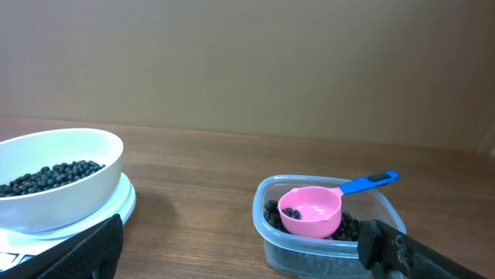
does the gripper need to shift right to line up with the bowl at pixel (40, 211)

nope

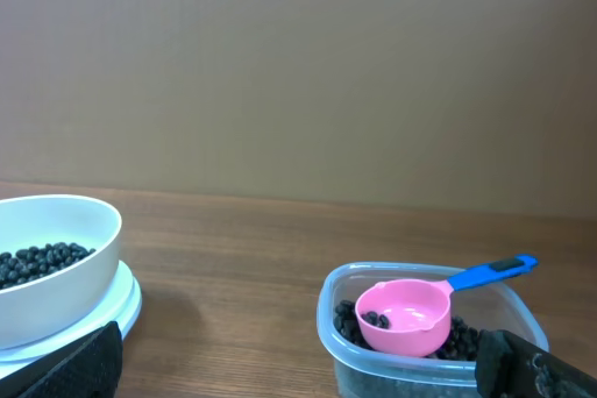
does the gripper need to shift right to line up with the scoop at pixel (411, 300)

yep

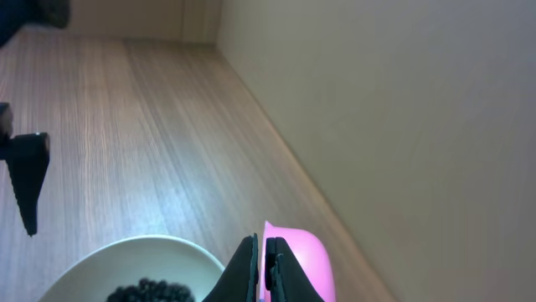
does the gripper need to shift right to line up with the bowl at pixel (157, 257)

nope

